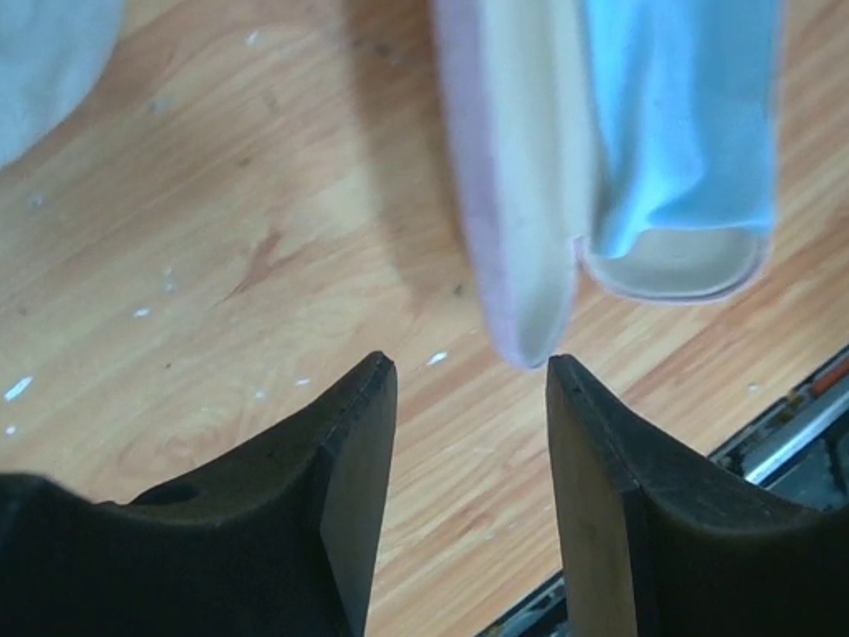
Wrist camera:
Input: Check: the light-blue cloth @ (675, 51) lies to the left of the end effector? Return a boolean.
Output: false
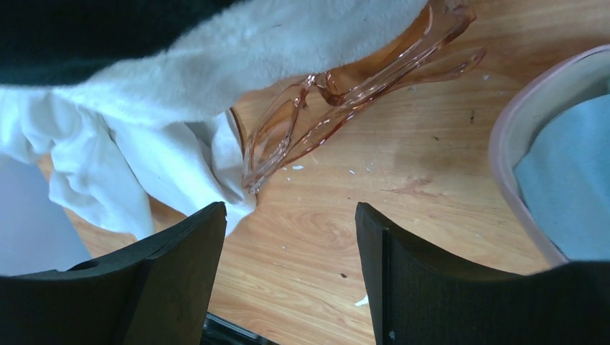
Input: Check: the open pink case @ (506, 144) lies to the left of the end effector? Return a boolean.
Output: false
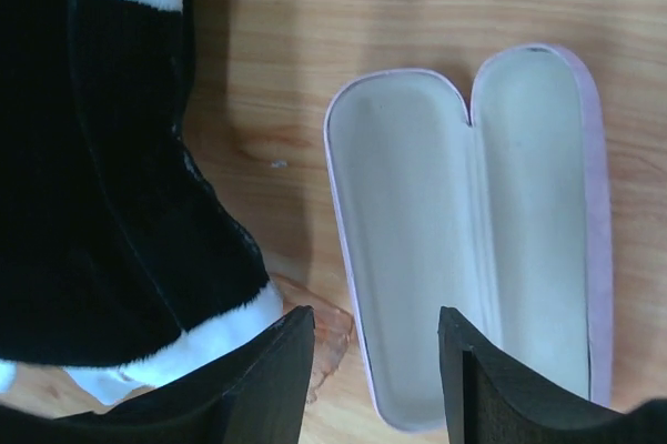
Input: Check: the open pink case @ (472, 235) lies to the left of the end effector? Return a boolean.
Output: false
